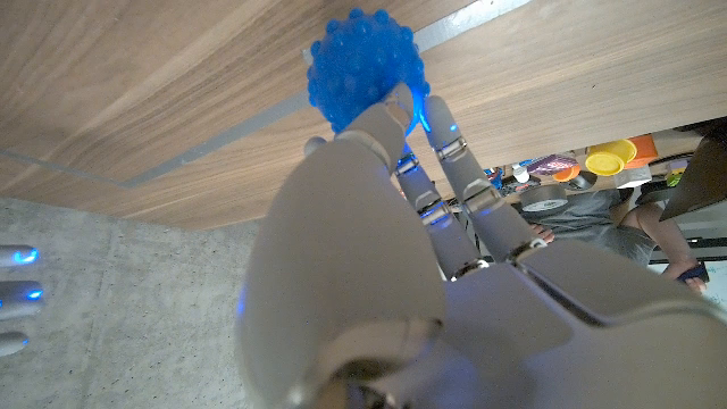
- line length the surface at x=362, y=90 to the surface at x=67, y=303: 76.8 cm
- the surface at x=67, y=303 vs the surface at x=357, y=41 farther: the surface at x=67, y=303
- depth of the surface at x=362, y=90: 12.4 cm
